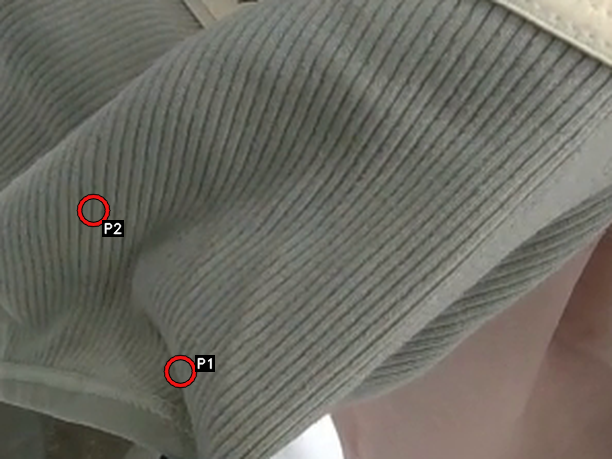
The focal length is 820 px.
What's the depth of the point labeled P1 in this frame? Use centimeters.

11.5 centimeters

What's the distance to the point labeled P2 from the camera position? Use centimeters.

12.2 centimeters

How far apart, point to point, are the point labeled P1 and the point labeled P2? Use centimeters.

2.8 centimeters

